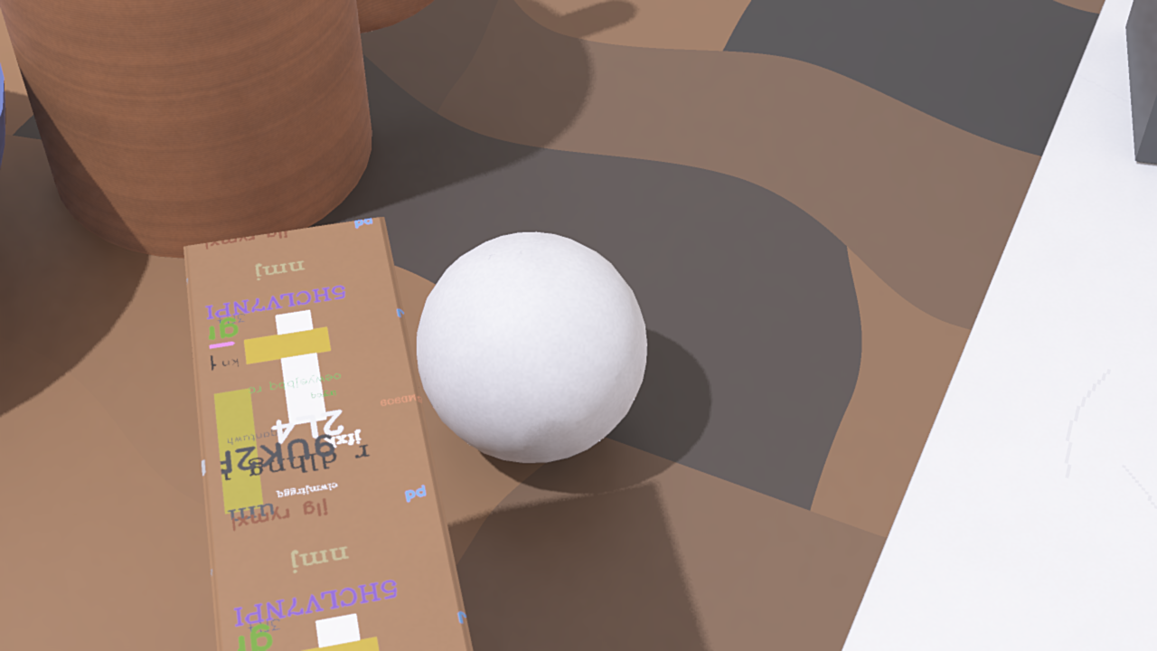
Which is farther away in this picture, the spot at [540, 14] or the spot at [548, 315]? The spot at [540, 14]
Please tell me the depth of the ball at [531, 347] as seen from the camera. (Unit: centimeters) ~28.7 centimetres
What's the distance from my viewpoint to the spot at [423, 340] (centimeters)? ~29.9 centimetres
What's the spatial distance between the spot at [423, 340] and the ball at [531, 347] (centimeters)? ~2.4 centimetres
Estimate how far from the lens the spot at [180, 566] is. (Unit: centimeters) ~30.1 centimetres
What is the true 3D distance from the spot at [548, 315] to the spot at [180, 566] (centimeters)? ~8.2 centimetres
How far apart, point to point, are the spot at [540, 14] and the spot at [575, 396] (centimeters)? ~15.3 centimetres
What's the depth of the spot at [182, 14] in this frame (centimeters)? ~31.0 centimetres
